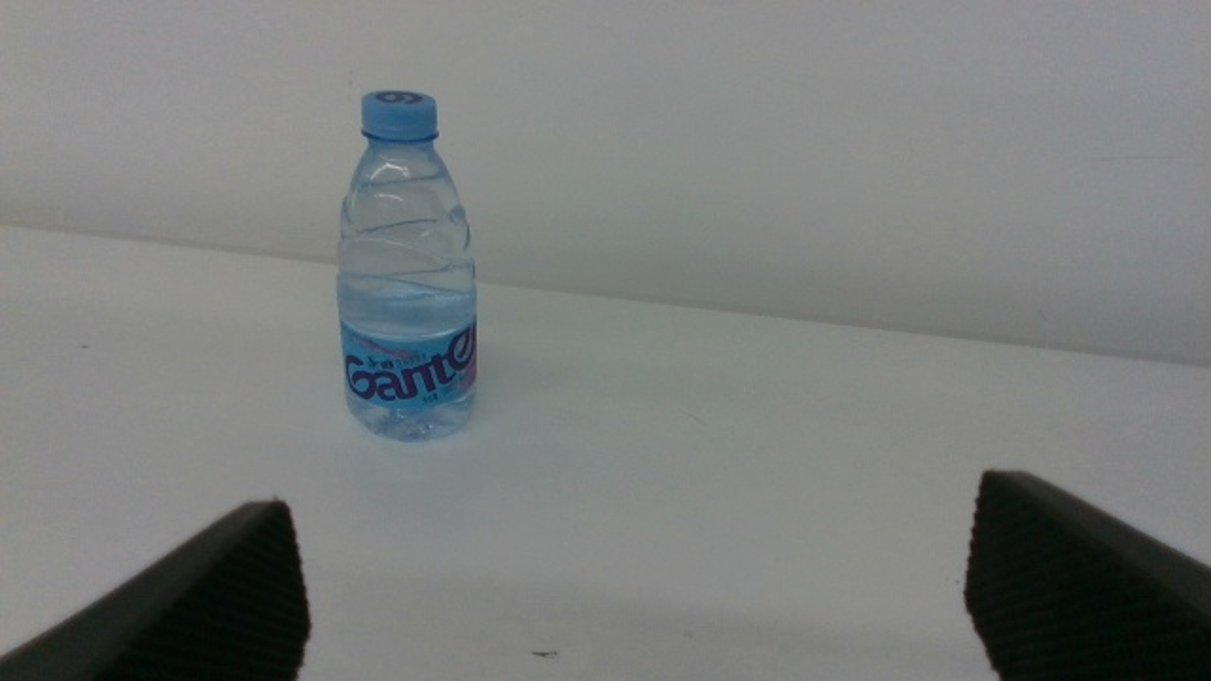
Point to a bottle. (409, 284)
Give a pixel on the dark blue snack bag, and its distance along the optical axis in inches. No dark blue snack bag in view, so I can't say.
